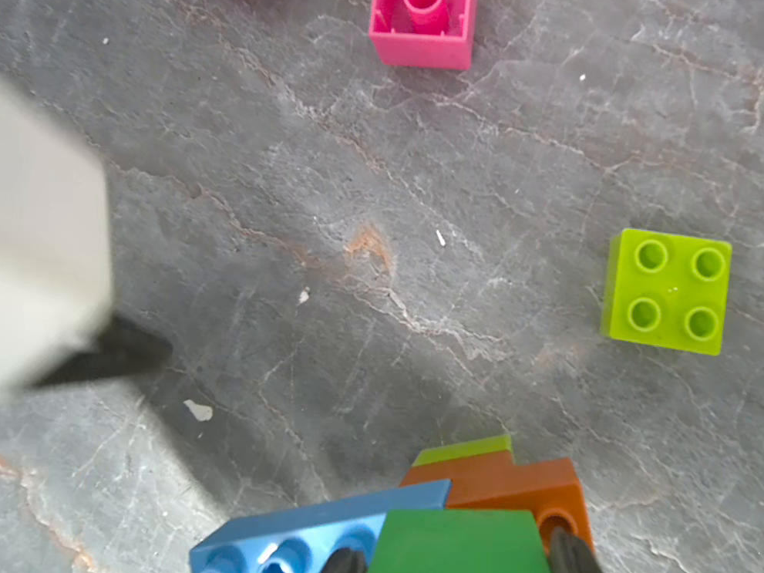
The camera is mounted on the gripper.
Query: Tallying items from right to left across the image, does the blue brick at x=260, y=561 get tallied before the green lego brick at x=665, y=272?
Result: no
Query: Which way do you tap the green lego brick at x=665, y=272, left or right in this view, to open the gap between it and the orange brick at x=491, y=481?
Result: right
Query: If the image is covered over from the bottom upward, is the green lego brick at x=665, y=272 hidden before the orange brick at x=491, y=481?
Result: no
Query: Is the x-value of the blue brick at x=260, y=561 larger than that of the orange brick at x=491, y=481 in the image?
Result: no
